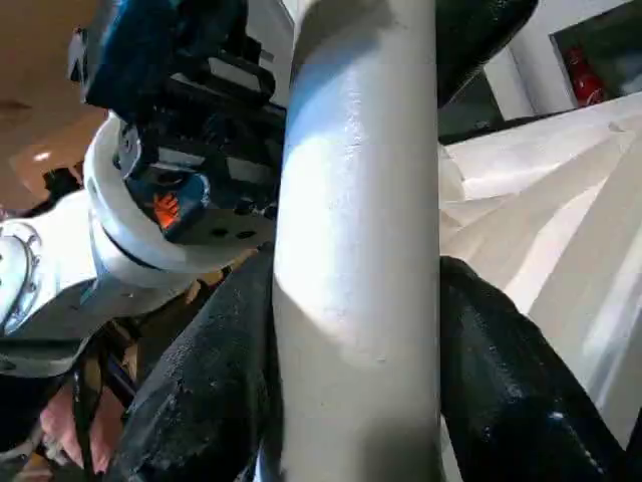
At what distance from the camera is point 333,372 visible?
8.4 centimetres

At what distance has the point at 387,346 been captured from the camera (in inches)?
3.34

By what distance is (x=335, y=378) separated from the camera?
0.084m

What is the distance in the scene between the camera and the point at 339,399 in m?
0.082

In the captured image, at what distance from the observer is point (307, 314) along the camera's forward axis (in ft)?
0.292

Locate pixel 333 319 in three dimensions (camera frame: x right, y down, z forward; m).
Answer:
(0.003, 0.017, 0.087)

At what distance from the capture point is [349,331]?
0.282ft

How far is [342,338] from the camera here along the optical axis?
0.281ft

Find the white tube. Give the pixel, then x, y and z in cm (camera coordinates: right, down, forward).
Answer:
(361, 252), at (0.9, 0.2, 8.9)

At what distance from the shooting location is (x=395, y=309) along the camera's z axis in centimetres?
8.7
